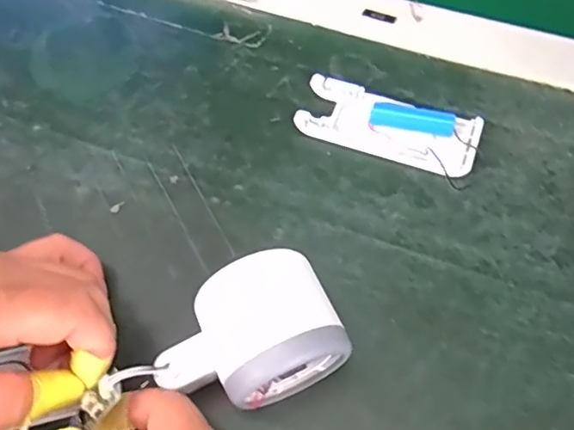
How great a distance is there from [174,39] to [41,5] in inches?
4.06

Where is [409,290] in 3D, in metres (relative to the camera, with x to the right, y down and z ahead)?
(0.065, 0.040, 0.294)

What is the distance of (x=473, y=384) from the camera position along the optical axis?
0.271m

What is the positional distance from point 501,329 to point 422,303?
4.1cm

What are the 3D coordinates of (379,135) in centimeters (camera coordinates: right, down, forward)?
(5.6, -4.8, 33.3)

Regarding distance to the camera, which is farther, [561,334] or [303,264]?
[561,334]

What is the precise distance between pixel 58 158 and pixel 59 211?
37mm

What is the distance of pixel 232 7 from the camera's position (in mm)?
386

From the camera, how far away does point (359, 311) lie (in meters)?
0.288

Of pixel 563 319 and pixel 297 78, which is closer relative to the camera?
pixel 563 319

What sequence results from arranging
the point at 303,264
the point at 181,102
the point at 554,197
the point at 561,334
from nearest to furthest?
the point at 303,264 → the point at 561,334 → the point at 554,197 → the point at 181,102

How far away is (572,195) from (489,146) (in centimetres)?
5.4

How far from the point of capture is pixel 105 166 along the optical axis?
0.333 metres

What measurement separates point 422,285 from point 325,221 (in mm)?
64

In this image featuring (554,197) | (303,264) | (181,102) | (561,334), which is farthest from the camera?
(181,102)

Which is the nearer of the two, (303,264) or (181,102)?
(303,264)

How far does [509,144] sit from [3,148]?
310 mm

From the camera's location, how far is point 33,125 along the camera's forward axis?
1.145 feet

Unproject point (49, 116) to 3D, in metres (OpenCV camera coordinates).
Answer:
(-0.152, -0.063, 0.352)

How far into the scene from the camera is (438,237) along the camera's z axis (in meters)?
0.307

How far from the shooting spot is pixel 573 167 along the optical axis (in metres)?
0.323

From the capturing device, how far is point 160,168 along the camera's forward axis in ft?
1.088

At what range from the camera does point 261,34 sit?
37.5 centimetres
